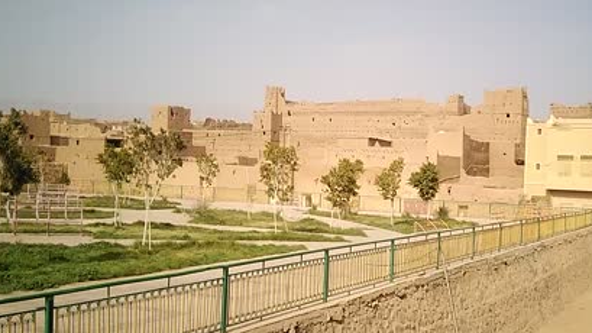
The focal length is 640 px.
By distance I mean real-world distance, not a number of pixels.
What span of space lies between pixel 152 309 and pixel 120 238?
1502cm

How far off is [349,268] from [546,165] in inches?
1223

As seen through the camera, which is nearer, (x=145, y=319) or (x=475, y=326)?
(x=145, y=319)

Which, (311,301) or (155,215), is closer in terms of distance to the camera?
(311,301)

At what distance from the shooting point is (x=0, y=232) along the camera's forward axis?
22.2m

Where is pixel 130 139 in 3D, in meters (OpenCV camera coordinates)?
(-5.91, -0.95, 23.87)

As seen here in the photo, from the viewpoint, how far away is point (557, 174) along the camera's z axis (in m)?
37.9

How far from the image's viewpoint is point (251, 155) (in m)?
58.8

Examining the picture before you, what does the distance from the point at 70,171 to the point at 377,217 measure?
2947 cm

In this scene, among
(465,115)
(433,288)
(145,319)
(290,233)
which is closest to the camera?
(145,319)

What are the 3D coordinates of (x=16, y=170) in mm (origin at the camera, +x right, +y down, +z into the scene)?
(-7266, 111, 17565)

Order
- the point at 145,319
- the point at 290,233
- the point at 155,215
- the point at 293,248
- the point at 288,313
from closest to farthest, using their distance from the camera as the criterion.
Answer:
1. the point at 145,319
2. the point at 288,313
3. the point at 293,248
4. the point at 290,233
5. the point at 155,215

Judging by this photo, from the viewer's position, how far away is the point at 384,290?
1084 cm

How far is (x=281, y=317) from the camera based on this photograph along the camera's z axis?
8.48 meters

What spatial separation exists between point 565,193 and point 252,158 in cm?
2671

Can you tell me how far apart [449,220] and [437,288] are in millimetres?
20060

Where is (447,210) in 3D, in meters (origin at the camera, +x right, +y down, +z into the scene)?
(9.11, 2.64, 37.74)

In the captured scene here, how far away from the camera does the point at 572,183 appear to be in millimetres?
37338

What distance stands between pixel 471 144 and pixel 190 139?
1141 inches

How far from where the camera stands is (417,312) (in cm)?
1185

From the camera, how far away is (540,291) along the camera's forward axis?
62.7 ft

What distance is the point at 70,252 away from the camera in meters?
16.8
